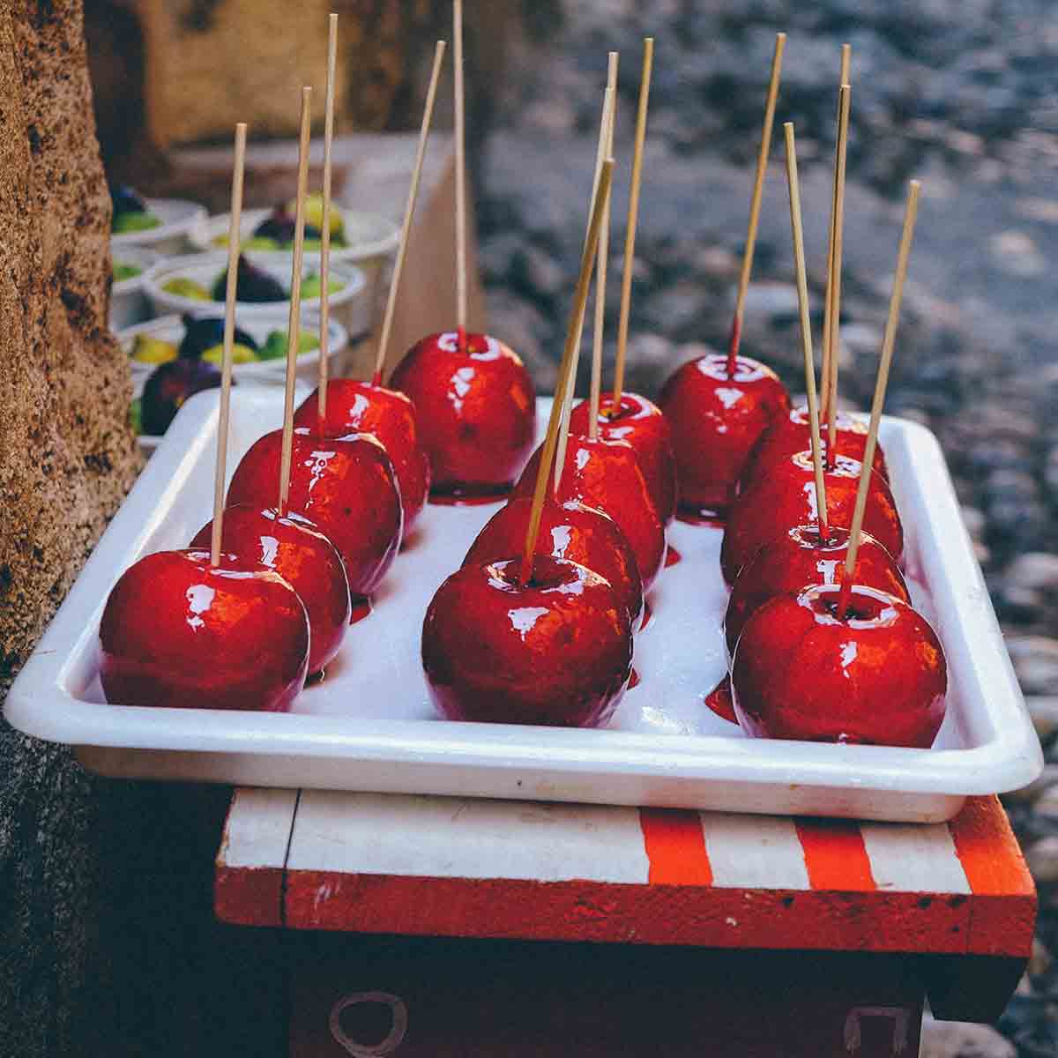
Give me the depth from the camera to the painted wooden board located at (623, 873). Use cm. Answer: It's about 78.7 cm away.
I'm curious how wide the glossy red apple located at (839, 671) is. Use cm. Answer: Approximately 7.6 cm.
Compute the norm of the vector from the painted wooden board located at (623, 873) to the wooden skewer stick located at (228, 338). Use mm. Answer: I'd say 232 mm.
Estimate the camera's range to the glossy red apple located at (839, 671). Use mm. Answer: Its depth is about 820 mm.
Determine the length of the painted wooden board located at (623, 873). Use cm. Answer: 27.3 cm end to end.
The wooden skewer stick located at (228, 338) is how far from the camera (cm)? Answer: 82.3 cm or so.
